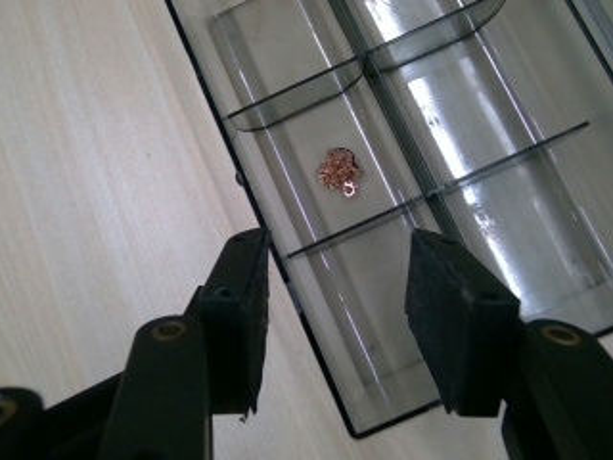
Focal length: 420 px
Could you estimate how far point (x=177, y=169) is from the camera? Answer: Roughly 18.8 centimeters
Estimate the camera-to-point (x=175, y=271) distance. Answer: Roughly 18.3 centimeters
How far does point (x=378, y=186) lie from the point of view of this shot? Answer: Roughly 17.9 centimeters
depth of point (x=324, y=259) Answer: Roughly 17.8 centimeters
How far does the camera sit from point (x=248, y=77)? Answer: Roughly 18.8 centimeters
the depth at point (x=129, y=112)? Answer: Roughly 19.3 centimeters
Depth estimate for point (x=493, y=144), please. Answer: Roughly 17.7 centimeters
